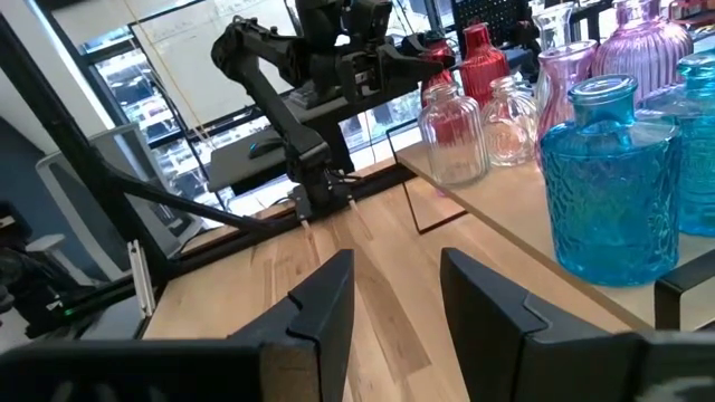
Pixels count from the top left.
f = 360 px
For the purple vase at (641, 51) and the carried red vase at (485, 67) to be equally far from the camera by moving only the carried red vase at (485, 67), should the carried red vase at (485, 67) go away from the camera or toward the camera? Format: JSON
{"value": "toward the camera"}

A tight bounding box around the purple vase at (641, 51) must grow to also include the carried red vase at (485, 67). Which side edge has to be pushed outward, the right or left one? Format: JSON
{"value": "left"}

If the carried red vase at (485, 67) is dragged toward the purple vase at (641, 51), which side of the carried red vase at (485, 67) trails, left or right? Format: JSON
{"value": "left"}

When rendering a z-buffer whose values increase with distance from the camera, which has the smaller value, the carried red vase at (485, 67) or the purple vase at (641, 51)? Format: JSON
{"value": "the purple vase"}

